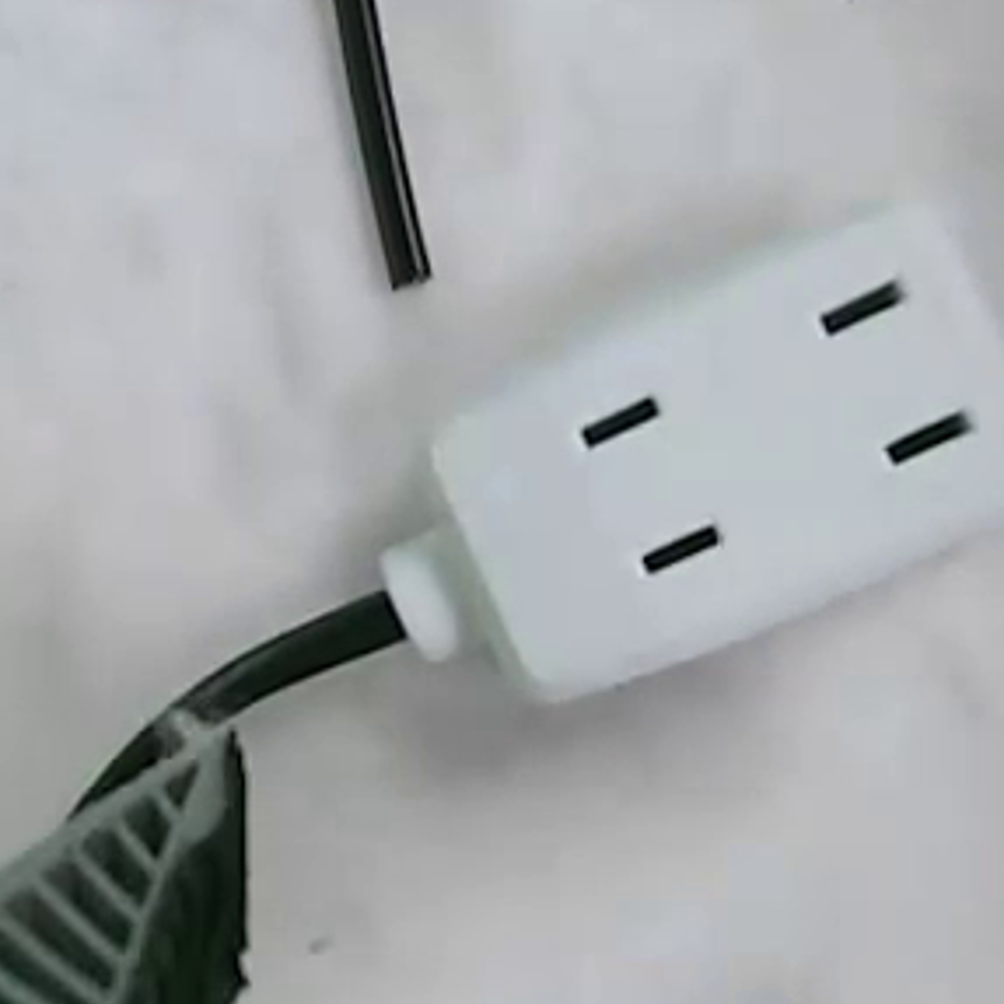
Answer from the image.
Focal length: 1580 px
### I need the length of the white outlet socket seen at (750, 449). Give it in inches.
2.2

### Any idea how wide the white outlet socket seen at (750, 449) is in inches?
1.1

